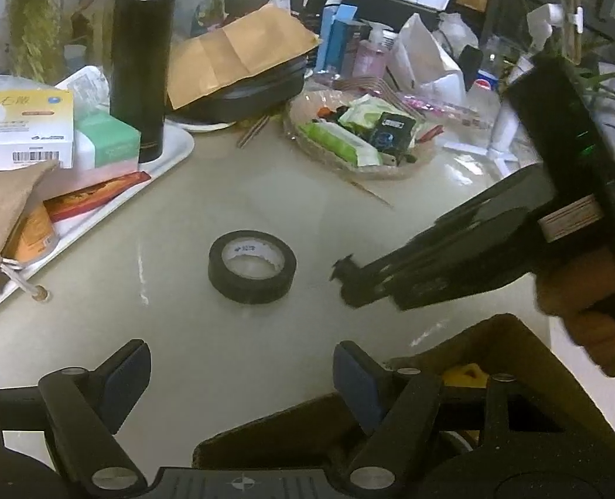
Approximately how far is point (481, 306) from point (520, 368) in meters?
0.136

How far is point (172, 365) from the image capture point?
285 mm

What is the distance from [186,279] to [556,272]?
0.902 ft

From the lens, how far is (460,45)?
1.053 metres

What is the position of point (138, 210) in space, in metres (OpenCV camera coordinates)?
(-0.165, -0.039, 0.405)

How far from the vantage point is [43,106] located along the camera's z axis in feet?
1.079

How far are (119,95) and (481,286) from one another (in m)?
0.399

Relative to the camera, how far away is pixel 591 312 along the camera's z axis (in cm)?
19.0

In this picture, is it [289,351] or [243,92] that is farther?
[243,92]

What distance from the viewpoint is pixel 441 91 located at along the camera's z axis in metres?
0.752

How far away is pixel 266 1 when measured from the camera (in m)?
0.676

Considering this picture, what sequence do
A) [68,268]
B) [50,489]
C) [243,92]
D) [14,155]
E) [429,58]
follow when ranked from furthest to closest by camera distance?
[429,58] > [243,92] > [68,268] > [14,155] > [50,489]

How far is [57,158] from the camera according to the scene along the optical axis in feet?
1.024

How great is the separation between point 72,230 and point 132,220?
0.207 feet

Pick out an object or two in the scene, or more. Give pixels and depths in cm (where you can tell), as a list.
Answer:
- tall black flask [142,52]: 39.1 cm
- plug [345,269]
- black tape roll [252,265]
- brown cardboard box [498,345]: 29.0 cm
- white tray [181,146]: 49.3 cm

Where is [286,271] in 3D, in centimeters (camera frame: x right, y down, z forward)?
(-1.7, 1.8, 35.8)

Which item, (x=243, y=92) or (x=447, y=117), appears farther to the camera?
(x=447, y=117)

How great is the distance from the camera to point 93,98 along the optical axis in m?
0.417
